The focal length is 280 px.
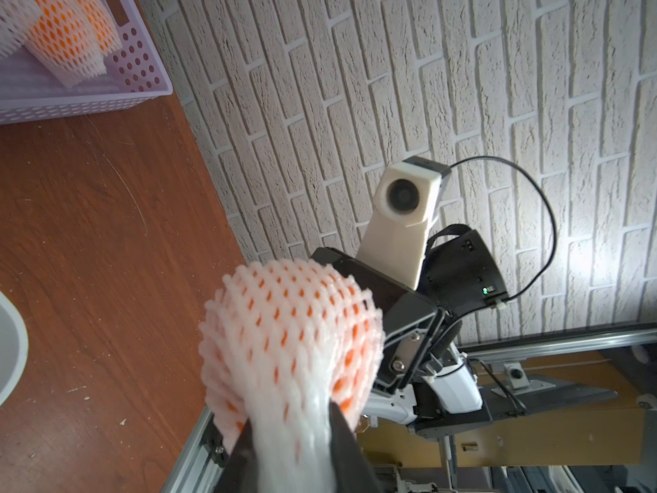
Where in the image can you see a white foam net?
(292, 342)

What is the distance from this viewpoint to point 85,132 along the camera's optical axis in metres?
0.33

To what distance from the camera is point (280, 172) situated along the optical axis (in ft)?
2.09

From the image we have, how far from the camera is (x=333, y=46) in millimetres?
539

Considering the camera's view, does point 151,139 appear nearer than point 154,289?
No

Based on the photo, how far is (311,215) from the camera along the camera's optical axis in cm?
67.3

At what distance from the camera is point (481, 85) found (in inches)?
21.61

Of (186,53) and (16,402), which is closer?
(16,402)

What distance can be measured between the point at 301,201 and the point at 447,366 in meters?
0.43

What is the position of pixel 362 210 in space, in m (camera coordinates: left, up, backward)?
(-0.073, 0.075, -0.657)

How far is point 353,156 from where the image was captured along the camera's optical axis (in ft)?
2.01

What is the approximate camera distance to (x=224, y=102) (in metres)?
0.59

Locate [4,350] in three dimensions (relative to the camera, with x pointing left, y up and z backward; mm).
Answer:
(233, -69, -170)

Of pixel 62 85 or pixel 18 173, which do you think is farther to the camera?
pixel 62 85

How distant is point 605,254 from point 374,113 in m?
0.56

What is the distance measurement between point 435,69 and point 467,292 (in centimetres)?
45.0

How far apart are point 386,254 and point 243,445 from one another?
15.5cm

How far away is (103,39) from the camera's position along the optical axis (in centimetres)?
32.6
